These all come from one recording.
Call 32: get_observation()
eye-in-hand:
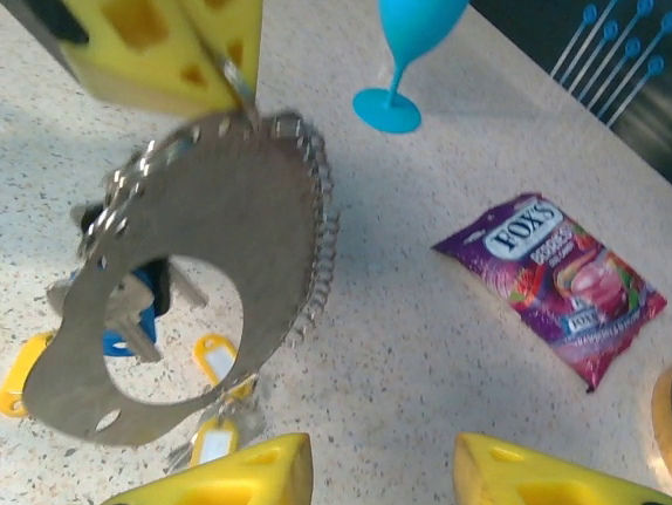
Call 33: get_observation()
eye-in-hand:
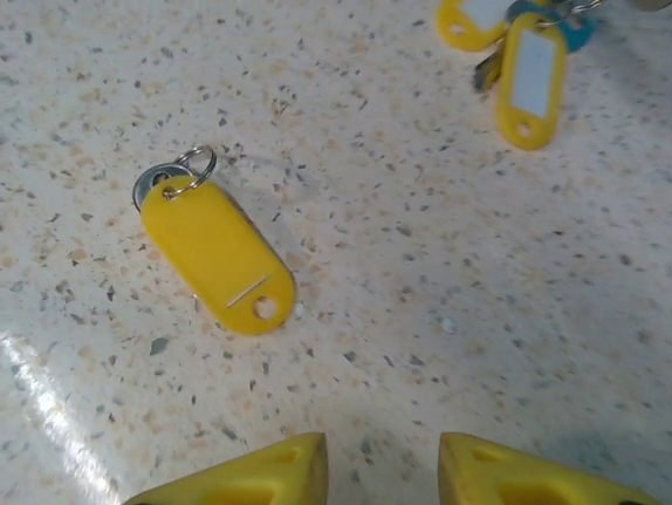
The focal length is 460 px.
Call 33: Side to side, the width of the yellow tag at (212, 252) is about 2.2 cm.
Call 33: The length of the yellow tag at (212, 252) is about 4.9 cm.
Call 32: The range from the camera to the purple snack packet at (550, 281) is 35.7 cm.
